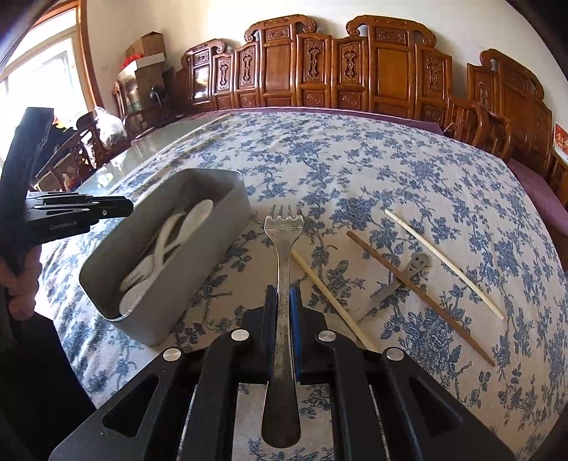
I want the one farther from the camera, point (255, 357) or the fork at pixel (284, 227).
The fork at pixel (284, 227)

I want the one farther from the camera, point (96, 261) or point (238, 352).
Point (96, 261)

I want the one farther from the camera, point (179, 284) or point (393, 246).
Point (393, 246)

I want the one farther from the camera, point (121, 339) or point (216, 353).
Point (121, 339)

